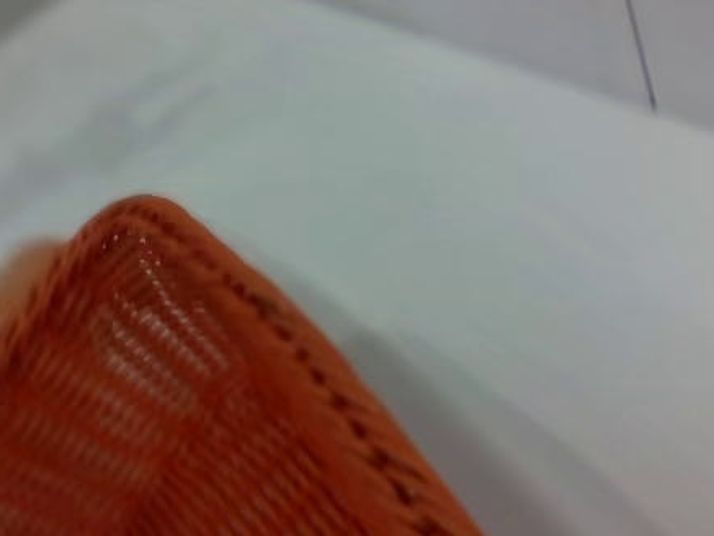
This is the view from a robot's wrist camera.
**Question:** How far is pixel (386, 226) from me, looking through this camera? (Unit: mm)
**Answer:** 488 mm.

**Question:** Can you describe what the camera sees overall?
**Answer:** A reddish-orange item with a ribbed, mesh-like texture and a stitched-looking edge fills the lower left. Behind it is a plain, pale surface with soft shadows, and a thin dark line shows near the top right. The picture is rather blurry.

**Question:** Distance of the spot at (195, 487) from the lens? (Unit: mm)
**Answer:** 406 mm.

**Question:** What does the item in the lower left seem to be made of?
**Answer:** Woven or mesh fabric

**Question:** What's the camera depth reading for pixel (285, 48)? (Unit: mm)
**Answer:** 653 mm.

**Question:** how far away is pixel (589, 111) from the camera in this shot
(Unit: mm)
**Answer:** 492 mm.

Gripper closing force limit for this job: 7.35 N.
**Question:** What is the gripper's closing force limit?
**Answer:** 7.35 N

